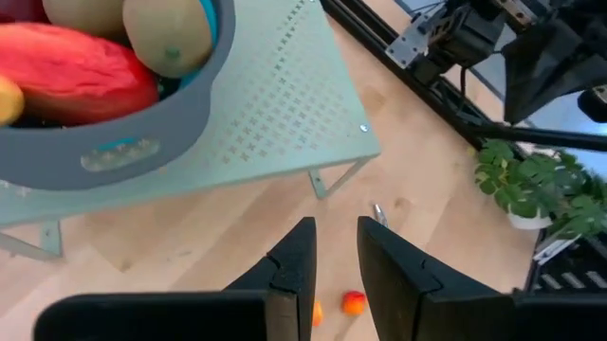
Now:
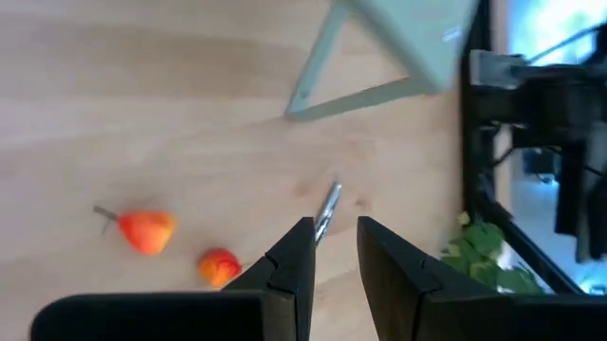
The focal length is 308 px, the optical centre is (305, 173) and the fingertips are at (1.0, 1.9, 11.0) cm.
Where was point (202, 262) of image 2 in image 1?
[345, 307]
